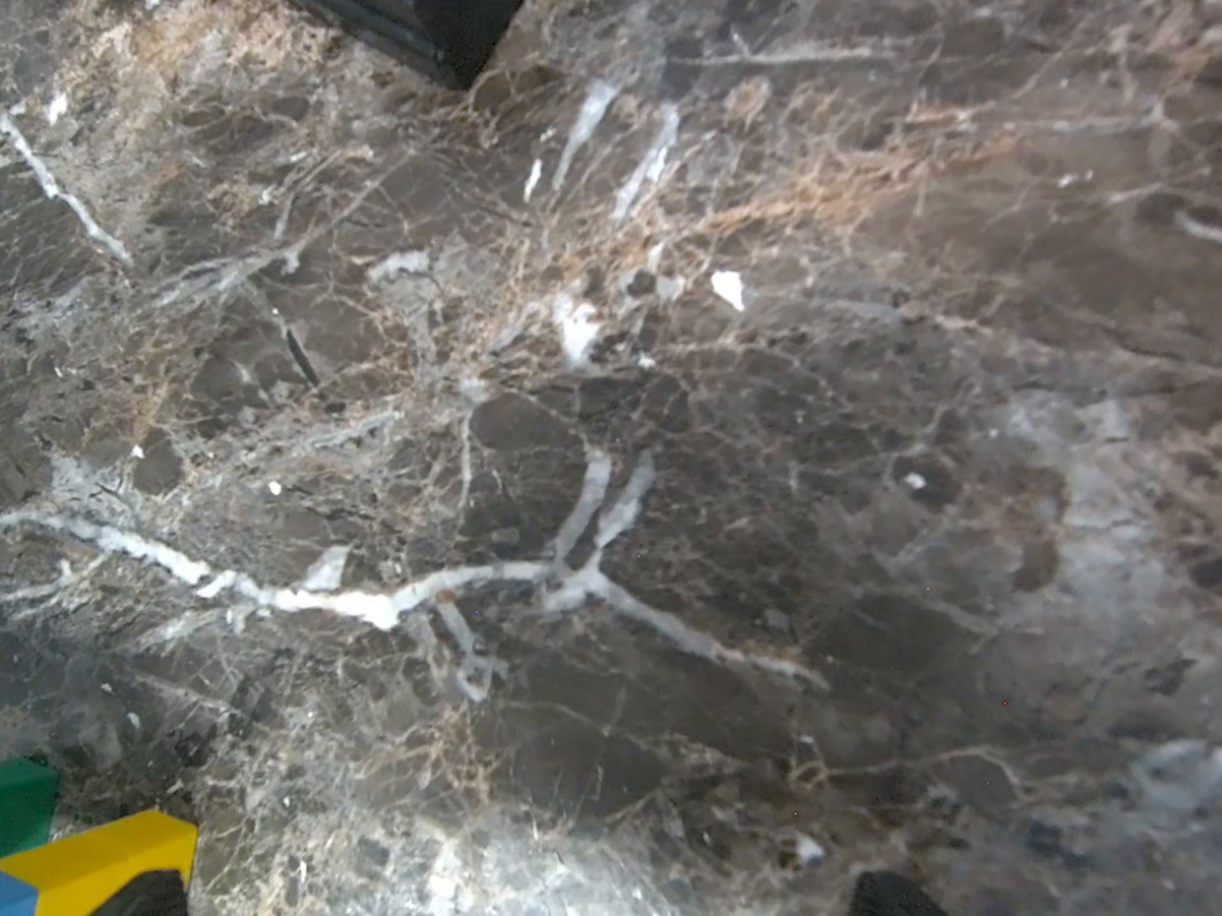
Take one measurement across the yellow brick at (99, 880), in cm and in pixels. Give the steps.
Physical span ≈ 3.5 cm
Endpoints: (36, 903), (195, 847)
Span in the image = √((195 − 36)² + (903 − 847)²) = 169 px
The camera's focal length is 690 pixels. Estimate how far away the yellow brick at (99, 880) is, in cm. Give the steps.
Depth = focal length × physical span / span in the image = 690 × 3.5 / 169 = 14.3 cm
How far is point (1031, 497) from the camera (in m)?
0.114
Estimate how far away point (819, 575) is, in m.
0.123
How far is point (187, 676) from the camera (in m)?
0.169
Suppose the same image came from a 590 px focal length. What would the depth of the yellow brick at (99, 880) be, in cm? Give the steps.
Depth = focal length × physical span / span in the image = 590 × 3.5 / 169 = 12.2 cm
